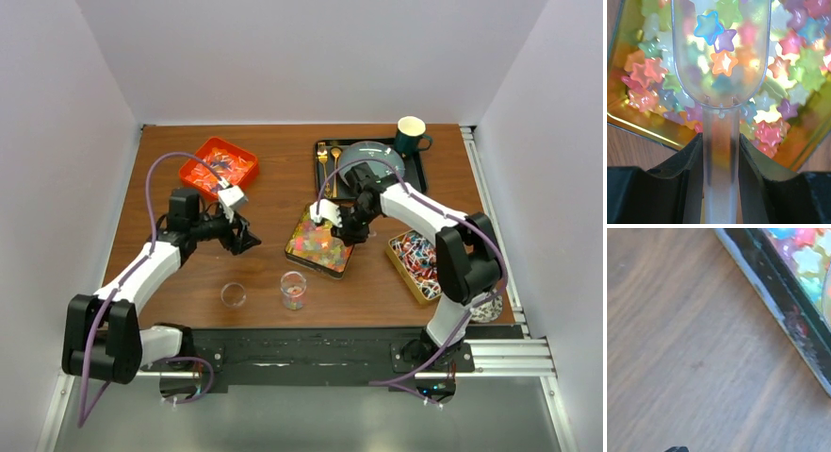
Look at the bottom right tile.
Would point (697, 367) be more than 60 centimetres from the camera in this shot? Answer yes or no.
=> no
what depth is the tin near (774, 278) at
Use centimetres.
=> about 26.4 centimetres
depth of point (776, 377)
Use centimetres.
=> about 27.7 centimetres
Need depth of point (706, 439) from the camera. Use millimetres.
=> about 261 millimetres
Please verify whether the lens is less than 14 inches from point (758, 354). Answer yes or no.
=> yes
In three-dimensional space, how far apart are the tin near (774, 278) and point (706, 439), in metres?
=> about 0.108 metres
